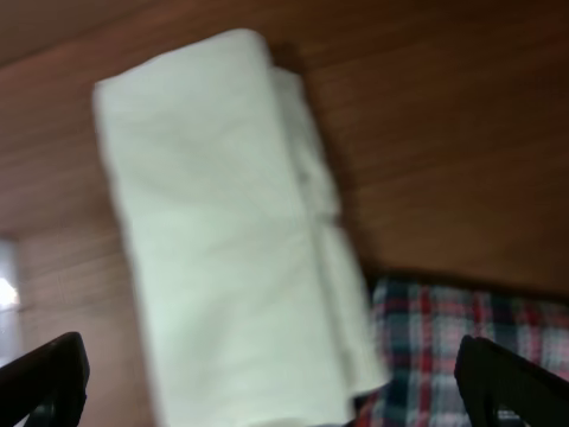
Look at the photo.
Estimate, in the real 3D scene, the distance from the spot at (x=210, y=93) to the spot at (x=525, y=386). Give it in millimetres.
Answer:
300 mm
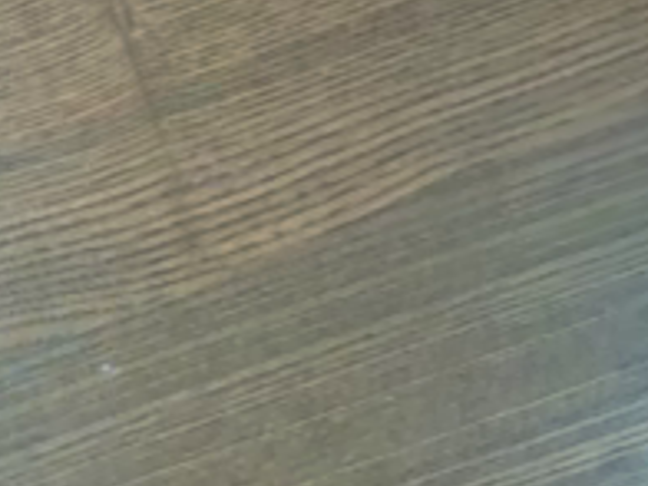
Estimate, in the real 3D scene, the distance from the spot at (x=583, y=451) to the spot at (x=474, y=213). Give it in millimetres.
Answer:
72 mm
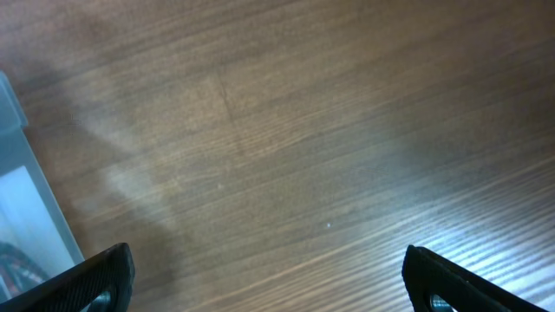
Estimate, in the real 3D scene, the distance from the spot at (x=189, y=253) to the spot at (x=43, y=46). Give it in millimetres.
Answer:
265 mm
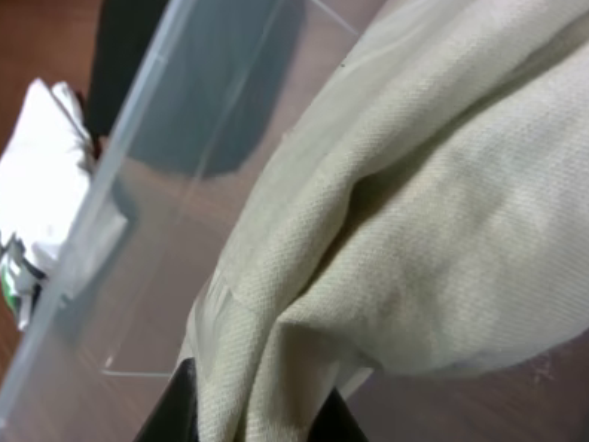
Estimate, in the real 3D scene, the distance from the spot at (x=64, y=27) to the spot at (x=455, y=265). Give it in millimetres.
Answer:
510 mm
